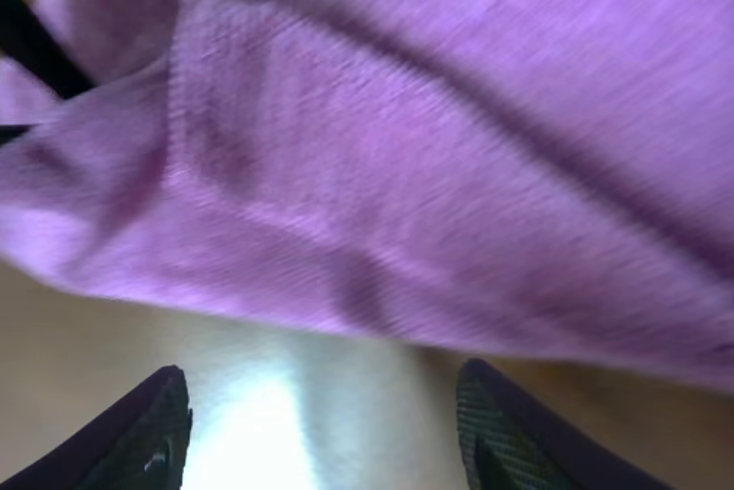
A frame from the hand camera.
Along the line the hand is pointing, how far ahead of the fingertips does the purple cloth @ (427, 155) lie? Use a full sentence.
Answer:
In the pointing direction, the distance still to close between the jaws and the purple cloth @ (427, 155) is 6.1 centimeters.
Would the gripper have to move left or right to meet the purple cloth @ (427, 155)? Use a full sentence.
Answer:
To center on the purple cloth @ (427, 155), the arm must translate right.
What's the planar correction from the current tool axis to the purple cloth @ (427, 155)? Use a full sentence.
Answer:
Aligning the claw with the purple cloth @ (427, 155) in the tool frame takes 3.3 centimeters right and 3.3 centimeters up.
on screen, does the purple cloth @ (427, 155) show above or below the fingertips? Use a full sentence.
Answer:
The purple cloth @ (427, 155) appears above the fingertips in the picture.
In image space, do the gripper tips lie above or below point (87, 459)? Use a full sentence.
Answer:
In the camera image, the gripper tips are above point (87, 459).
